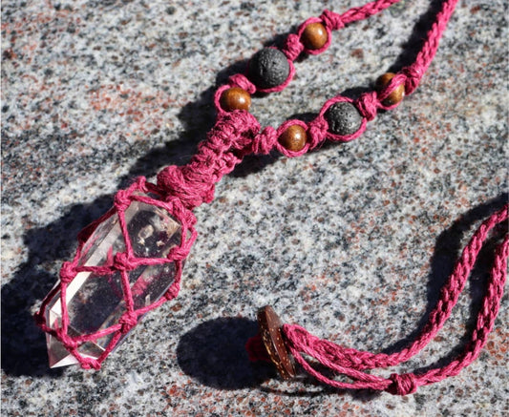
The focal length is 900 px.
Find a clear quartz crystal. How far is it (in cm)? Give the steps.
Position in the image: (108, 288)
Opposite edges: (51, 366), (165, 210)
Span in pixels = √((165 − 51)² + (366 − 210)²) = 193 px
Actual span ≈ 3.7 cm
Distance from the camera = focal length × actual span / span in pixels = 900 × 3.7 / 193 = 17.3 cm
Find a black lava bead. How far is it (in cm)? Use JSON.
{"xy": [268, 68], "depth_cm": 18.5}
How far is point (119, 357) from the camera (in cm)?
18.0
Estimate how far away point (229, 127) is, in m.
0.173
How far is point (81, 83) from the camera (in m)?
0.192
